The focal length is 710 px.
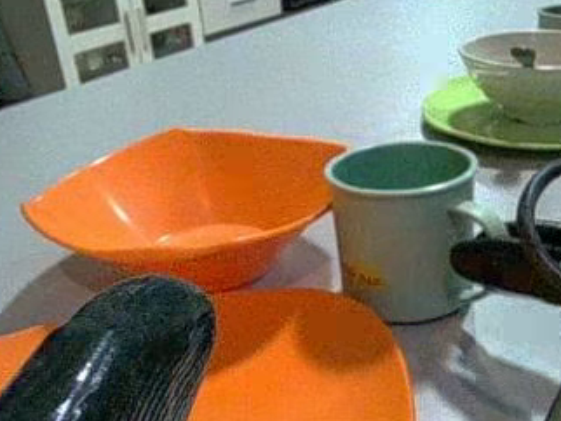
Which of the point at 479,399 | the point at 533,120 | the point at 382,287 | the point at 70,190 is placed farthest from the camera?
the point at 533,120

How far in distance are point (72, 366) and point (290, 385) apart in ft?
0.866

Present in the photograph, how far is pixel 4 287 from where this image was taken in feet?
1.478

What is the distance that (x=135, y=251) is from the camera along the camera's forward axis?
0.371m

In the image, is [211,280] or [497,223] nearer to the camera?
[497,223]

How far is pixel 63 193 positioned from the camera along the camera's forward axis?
450mm

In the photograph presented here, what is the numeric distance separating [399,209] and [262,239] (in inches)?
2.78

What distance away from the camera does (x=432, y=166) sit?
1.313 ft

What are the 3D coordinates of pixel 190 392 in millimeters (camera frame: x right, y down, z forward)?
(-12, 24, 94)

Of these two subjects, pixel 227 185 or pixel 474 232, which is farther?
pixel 227 185

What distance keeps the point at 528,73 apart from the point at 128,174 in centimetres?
34.3

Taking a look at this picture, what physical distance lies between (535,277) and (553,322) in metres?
0.067

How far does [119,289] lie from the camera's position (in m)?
0.090

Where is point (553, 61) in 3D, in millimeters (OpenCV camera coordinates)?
(275, -151, 696)

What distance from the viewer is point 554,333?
34.8cm

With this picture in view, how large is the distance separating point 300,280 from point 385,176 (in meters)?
0.080

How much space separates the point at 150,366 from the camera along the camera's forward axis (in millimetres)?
79

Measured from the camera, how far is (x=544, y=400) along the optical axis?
30.6cm

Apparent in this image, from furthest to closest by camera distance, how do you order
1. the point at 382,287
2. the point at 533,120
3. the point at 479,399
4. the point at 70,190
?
the point at 533,120
the point at 70,190
the point at 382,287
the point at 479,399

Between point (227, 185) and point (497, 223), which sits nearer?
point (497, 223)

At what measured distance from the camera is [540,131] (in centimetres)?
61.6

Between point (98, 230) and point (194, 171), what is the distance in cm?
9.0

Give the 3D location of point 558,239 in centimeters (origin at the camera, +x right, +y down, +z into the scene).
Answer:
(12.2, 1.3, 29.9)
